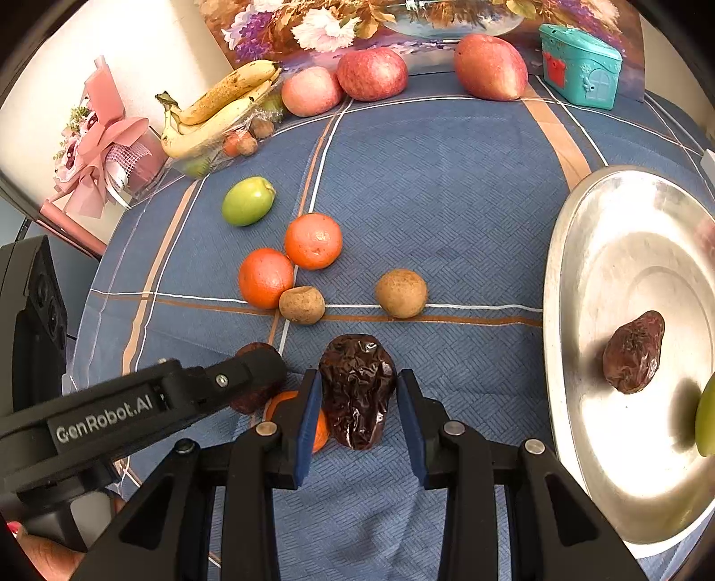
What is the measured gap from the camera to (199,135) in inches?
9.99

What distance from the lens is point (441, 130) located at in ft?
0.611

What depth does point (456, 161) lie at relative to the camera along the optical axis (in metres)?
0.171

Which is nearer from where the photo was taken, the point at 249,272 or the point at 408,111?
the point at 249,272

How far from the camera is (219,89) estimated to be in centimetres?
22.9

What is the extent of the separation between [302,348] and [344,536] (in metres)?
0.118

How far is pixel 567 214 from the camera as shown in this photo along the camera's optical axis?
0.336ft

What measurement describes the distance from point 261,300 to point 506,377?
0.484 feet

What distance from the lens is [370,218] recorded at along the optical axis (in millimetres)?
181

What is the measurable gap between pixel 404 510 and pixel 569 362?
11.0 centimetres

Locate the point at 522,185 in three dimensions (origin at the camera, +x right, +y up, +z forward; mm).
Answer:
(111, 81, 145)

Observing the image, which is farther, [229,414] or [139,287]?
[139,287]

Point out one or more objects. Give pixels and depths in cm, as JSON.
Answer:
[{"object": "longer date", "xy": [358, 389], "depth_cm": 11.5}, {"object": "steel plate", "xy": [581, 277], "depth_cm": 11.3}]

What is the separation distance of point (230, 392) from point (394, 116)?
26.1 cm

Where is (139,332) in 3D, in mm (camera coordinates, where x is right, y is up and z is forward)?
(-256, -31, 249)

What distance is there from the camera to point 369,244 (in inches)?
6.87

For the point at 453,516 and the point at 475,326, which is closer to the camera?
the point at 453,516

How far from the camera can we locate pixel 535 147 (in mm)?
148
